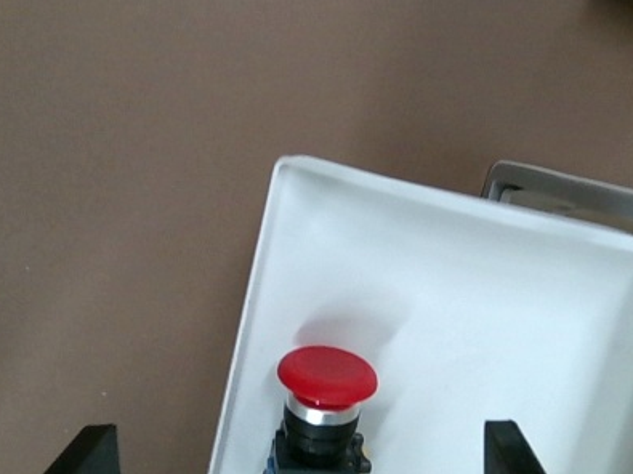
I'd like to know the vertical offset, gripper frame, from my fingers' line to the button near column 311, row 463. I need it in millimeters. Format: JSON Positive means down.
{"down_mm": 45}

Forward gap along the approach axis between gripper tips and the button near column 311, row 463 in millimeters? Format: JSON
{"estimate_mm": 65}

